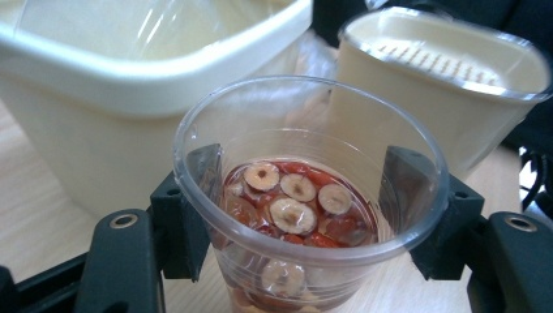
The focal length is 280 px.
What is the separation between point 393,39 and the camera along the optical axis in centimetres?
27.1

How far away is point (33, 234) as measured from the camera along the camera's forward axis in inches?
7.98

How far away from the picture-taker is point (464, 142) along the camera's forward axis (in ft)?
0.616

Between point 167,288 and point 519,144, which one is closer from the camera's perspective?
point 167,288

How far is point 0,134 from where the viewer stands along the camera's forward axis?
0.274m

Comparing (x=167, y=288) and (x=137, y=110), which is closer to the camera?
(x=137, y=110)

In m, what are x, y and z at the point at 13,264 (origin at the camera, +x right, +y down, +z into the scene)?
(-0.174, 0.071, 0.187)

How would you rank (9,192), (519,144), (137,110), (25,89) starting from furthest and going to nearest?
(519,144) > (9,192) > (25,89) > (137,110)

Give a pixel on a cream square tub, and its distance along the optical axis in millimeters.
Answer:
[131,72], 97 millimeters

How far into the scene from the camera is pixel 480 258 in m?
0.066

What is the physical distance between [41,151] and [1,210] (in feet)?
0.233

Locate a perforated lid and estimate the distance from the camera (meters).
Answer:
(450, 78), 0.164 meters

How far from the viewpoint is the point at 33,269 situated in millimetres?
185

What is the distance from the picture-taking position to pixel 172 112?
0.351ft

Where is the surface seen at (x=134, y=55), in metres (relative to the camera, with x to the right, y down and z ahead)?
(-0.120, -0.086, 0.238)

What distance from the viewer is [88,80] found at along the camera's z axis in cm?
10.0

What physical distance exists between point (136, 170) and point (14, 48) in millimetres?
64

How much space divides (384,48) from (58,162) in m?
0.276

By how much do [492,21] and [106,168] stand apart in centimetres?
124.1
